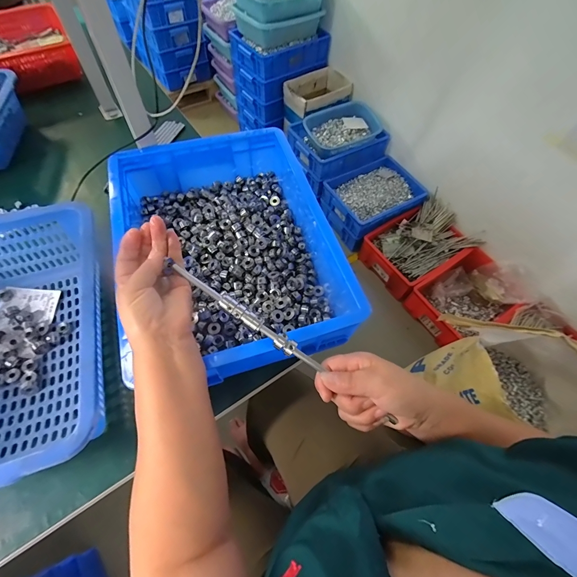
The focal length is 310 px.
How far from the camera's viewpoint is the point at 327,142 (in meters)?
1.53

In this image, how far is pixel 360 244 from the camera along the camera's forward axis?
4.691ft

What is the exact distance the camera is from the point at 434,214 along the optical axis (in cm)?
149.9

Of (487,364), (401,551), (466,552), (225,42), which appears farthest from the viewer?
(225,42)

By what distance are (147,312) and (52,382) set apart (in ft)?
0.85

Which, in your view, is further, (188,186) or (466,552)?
(188,186)

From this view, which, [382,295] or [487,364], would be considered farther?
[382,295]

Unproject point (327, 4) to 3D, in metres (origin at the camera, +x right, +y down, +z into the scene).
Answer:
(0.190, -1.397, 1.505)

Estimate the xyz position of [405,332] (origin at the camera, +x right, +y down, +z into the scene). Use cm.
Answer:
(51.9, 19.8, 136.3)

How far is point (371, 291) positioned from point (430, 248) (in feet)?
1.06

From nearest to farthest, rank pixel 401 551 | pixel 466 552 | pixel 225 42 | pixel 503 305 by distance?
1. pixel 466 552
2. pixel 401 551
3. pixel 503 305
4. pixel 225 42

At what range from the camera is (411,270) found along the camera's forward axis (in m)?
1.28

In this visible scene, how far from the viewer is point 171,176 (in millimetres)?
571

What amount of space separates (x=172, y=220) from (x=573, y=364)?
0.99 m

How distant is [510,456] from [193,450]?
0.28 m

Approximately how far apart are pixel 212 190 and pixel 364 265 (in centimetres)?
101.8

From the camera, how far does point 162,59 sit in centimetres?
184.4

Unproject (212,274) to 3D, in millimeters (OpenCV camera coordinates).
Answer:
(-123, -22, 496)

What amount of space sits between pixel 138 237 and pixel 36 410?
0.959 feet

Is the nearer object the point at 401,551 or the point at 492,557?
the point at 492,557

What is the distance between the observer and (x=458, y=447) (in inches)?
11.77

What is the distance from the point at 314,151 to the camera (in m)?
1.51

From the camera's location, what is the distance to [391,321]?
1.40 metres
